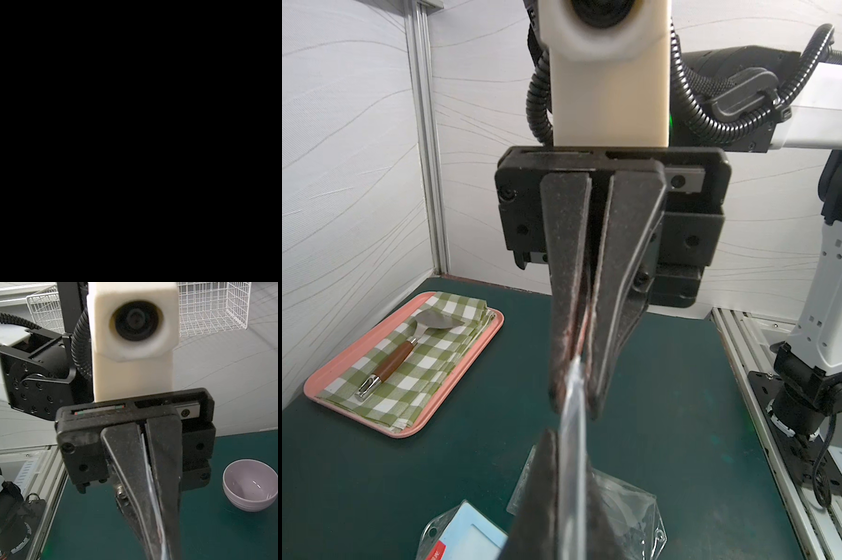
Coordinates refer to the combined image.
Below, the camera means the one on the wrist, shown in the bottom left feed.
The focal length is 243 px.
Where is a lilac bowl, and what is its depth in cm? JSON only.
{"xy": [250, 484], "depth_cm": 57.6}
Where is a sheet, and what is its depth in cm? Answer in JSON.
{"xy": [154, 506], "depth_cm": 10.9}
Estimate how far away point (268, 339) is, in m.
0.616
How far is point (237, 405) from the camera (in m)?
0.716
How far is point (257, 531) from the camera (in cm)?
50.7
